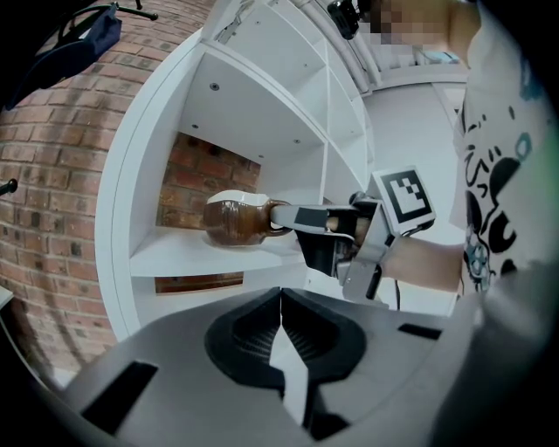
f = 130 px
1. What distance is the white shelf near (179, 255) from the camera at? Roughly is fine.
5 in
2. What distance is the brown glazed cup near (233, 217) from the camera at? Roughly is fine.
6 in
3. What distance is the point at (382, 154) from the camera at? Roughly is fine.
31 in
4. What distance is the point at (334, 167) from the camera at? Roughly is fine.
15 in
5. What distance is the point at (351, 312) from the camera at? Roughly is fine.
2 in
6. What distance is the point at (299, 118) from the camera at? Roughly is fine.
7 in
